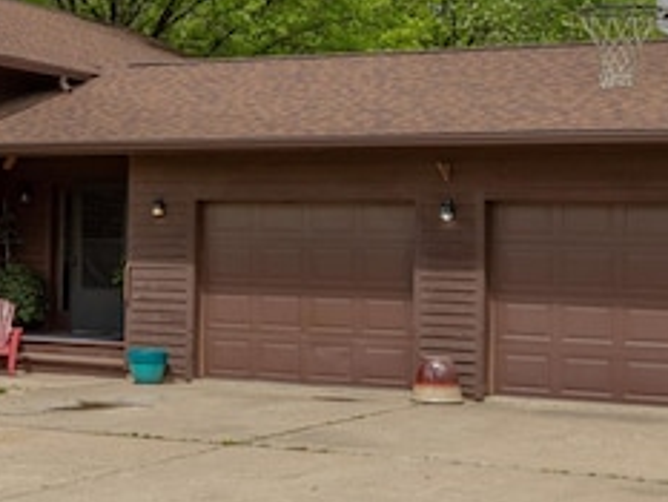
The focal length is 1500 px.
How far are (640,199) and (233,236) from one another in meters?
4.45

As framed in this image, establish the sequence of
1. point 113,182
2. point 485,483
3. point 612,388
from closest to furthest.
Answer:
point 485,483 → point 612,388 → point 113,182

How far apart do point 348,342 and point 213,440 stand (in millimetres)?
4584

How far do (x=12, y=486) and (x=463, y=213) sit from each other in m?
7.36

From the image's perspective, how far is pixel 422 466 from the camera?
11.0m

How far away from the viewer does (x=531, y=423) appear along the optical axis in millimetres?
13837

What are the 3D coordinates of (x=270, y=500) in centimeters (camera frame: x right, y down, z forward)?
(-39, 152, 929)

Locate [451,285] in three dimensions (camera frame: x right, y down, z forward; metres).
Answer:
(1.19, 0.34, 15.78)

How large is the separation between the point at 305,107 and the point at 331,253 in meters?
1.79

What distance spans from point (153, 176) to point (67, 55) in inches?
174

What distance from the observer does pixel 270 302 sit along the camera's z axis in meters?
16.7

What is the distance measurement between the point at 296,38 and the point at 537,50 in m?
14.4

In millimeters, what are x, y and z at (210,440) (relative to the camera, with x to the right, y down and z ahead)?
(-981, 1498, 11971)

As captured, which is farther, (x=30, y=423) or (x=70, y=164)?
(x=70, y=164)

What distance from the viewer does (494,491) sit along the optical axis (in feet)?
32.7

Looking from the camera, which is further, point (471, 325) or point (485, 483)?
point (471, 325)

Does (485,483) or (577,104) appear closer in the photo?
(485,483)

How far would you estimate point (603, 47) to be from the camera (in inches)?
625

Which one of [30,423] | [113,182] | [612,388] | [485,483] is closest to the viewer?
[485,483]

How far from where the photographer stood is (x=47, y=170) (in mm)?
19019

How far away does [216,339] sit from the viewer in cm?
1698

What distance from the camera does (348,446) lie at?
39.0 ft

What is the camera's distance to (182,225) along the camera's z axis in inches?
666
